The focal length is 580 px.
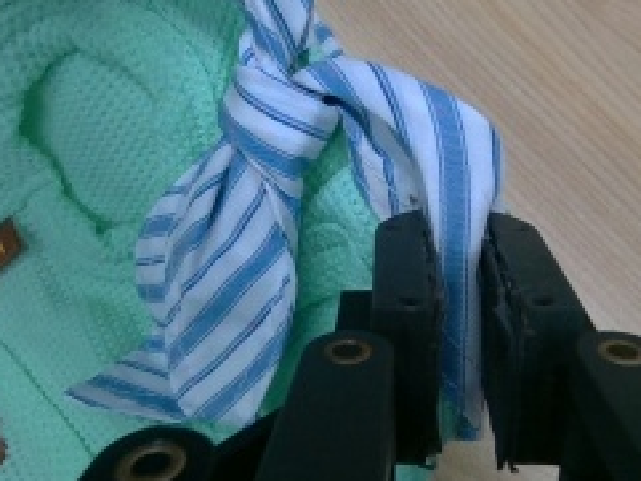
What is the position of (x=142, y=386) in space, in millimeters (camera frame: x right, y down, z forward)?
(-34, 29, 121)

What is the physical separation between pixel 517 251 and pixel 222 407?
0.184 feet

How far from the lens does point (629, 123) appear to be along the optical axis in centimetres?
16.8

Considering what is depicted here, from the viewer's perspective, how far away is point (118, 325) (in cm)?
14.0

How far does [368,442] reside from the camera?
5.6 centimetres

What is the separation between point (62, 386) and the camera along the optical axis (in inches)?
5.50

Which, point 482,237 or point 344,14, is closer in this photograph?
point 482,237

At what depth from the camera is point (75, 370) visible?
0.461 ft

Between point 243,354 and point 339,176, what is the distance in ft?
0.111

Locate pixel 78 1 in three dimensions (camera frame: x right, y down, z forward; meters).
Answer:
(-0.045, -0.045, 0.114)

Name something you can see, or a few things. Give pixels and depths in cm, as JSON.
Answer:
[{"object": "knot", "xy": [285, 86], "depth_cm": 9.0}, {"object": "green collar", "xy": [81, 115], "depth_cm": 12.4}]

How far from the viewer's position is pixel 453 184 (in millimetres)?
80

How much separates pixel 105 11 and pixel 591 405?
0.348ft

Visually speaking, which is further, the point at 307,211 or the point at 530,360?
the point at 307,211

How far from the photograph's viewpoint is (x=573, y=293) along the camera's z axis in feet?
0.237

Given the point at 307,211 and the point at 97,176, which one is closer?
the point at 307,211

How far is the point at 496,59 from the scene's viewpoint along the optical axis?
0.591 ft

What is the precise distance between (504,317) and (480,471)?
0.097 metres
